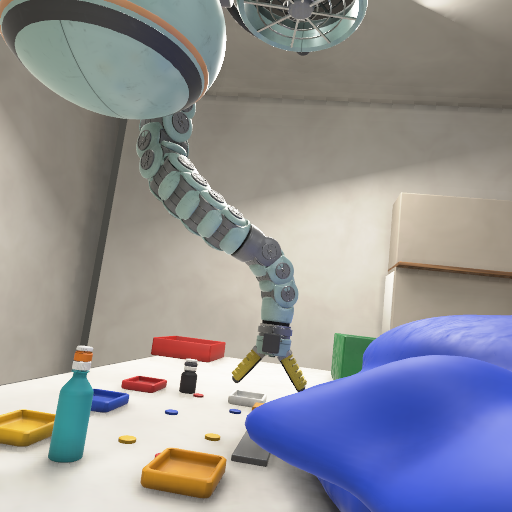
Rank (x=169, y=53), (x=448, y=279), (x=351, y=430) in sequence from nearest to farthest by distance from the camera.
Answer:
1. (x=351, y=430)
2. (x=169, y=53)
3. (x=448, y=279)

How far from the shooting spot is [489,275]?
2.62m

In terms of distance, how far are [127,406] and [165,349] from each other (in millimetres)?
1036

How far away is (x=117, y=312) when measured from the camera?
10.789 ft

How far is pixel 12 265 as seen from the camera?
106.45 inches

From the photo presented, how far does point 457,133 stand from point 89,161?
2910mm

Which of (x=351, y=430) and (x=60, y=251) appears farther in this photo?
(x=60, y=251)

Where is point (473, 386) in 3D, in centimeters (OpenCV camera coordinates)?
(14.2, 8.5, 27.4)

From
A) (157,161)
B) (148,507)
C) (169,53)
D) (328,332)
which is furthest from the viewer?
(328,332)

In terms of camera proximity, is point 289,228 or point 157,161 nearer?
point 157,161

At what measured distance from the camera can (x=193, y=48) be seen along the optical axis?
0.58 meters

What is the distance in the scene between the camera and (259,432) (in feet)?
1.06

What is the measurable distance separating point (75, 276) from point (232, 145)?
5.450ft

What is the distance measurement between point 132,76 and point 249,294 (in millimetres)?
2658

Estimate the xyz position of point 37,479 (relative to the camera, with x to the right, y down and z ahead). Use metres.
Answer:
(-0.258, 0.264, 0.498)

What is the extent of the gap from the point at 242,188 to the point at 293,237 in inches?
22.32

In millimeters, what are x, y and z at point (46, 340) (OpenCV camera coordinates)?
(-1559, 629, 3132)

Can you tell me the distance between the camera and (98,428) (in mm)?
725

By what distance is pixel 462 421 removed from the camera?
25.8 cm

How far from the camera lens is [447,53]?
2.64m

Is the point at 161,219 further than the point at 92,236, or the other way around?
the point at 92,236

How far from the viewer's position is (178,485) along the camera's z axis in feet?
1.65

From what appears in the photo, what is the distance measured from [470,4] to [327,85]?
1.09m
